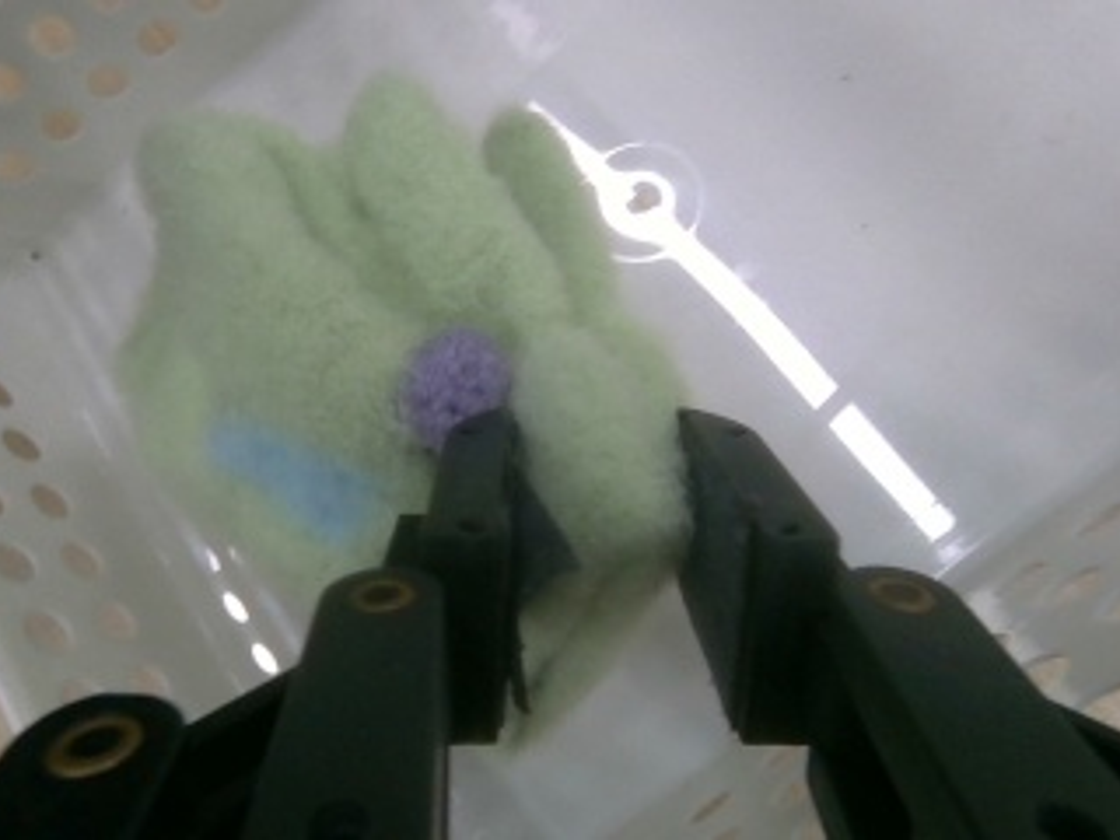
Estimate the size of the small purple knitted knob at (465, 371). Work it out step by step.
Real span ≈ 1.4 cm
Opposite edges: (403, 417), (499, 347)
Span in pixels = √((499 - 403)² + (417 - 347)²) = 119 px
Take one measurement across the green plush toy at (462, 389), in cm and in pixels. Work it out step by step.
Real span ≈ 7.7 cm
Opposite edges: (147, 198), (683, 523)
Span in pixels = √((683 - 147)² + (523 - 198)²) = 627 px
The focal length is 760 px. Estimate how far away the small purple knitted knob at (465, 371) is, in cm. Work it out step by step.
Distance = focal length × real span / span in pixels = 760 × 1.4 / 119 = 8.9 cm
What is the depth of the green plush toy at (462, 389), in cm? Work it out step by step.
Distance = focal length × real span / span in pixels = 760 × 7.7 / 627 = 9.3 cm
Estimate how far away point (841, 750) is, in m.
0.065
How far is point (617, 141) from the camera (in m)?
0.167
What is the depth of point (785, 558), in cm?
7.0
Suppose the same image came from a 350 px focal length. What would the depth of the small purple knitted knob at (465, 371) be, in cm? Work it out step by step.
Distance = focal length × real span / span in pixels = 350 × 1.4 / 119 = 4.1 cm
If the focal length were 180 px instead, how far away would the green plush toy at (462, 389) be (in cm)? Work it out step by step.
Distance = focal length × real span / span in pixels = 180 × 7.7 / 627 = 2.2 cm
